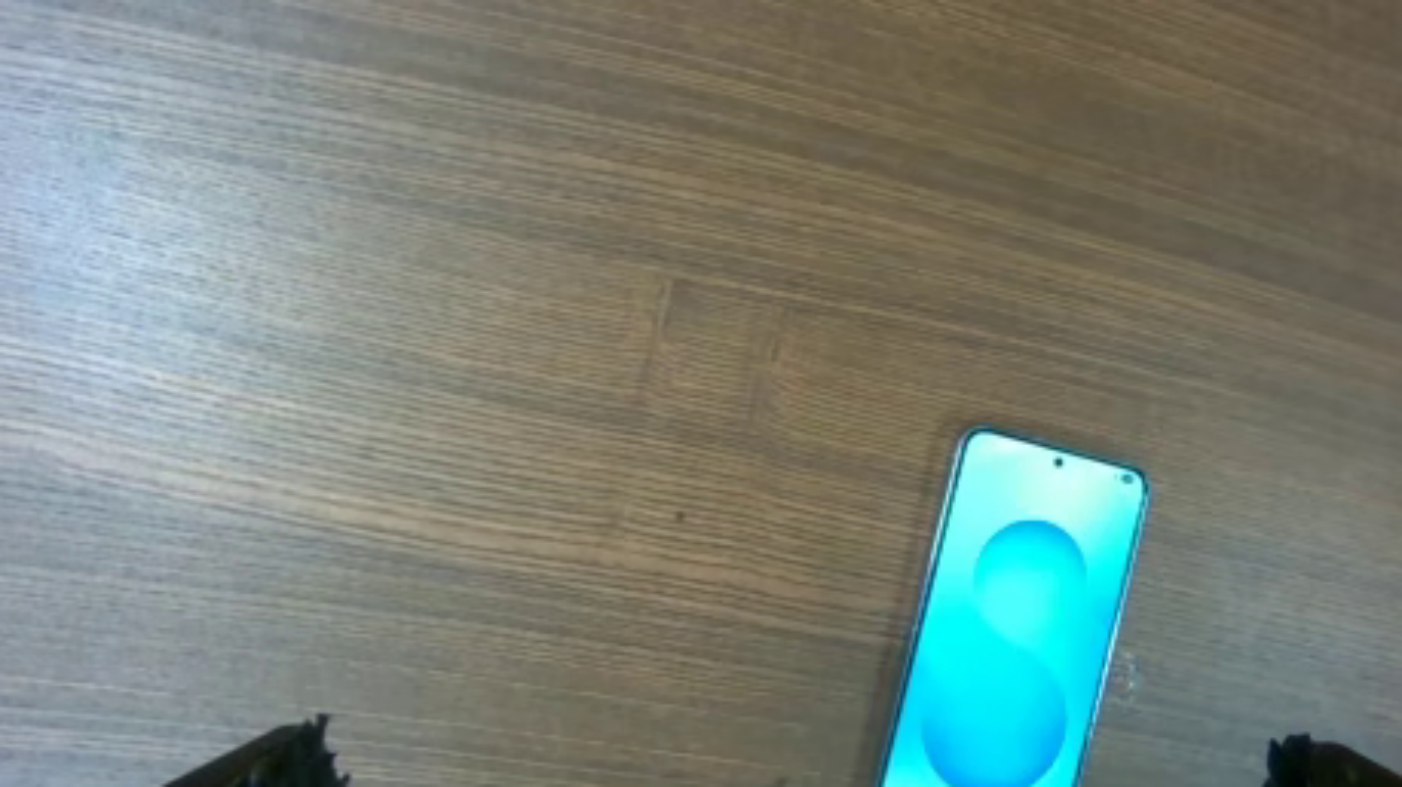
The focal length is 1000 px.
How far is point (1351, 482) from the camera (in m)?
0.370
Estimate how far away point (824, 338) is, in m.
0.329
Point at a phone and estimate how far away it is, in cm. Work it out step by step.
Position in the image: (1042, 525)
Edge pixels: (917, 637), (1104, 684)
Span in the image = √((1104 - 917)² + (684 - 637)²) = 193 px
Actual span ≈ 6.9 cm
Depth = focal length · actual span / span in the image = 1000 · 6.9 / 193 = 35.8 cm
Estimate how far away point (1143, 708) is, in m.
0.353
